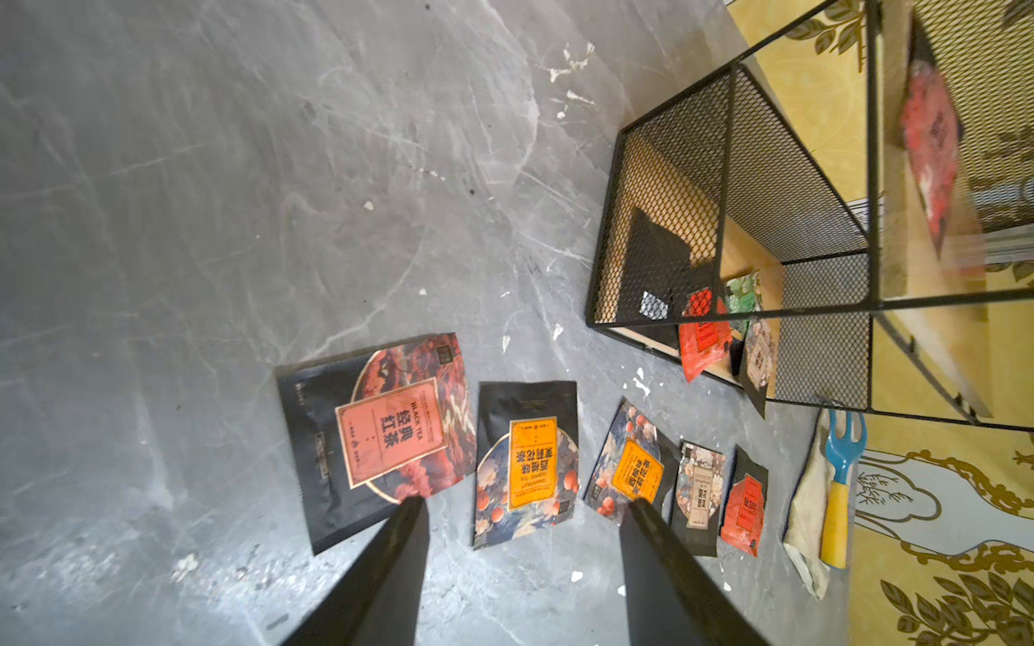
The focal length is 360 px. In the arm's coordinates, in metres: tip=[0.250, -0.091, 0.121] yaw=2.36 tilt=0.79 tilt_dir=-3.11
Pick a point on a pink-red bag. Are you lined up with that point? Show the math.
Pink-red bag: pixel (391, 430)
Where the gripper would land if lowered vertically: (394, 430)
Offset right in the picture ≈ -0.001 m
Offset up in the picture ≈ 0.000 m
Picture right, in the arm's axes = (cos(yaw), sin(yaw)) = (cos(2.36), sin(2.36)) = (-0.710, 0.704)
Picture up, in the arm's axes = (-sin(yaw), cos(yaw)) = (-0.704, -0.710)
Move = offset right × picture right + offset up × picture up = -0.001 × (-0.710, 0.704) + 0.000 × (-0.704, -0.710) = (0.001, -0.001) m
New position = tip + move = (0.250, -0.091) + (0.001, -0.001) = (0.251, -0.092) m
Distance to move = √(0.001² + (-0.001)²) = 0.001 m
Lined up (within 0.02 m)? 0.001 < 0.02, so yes
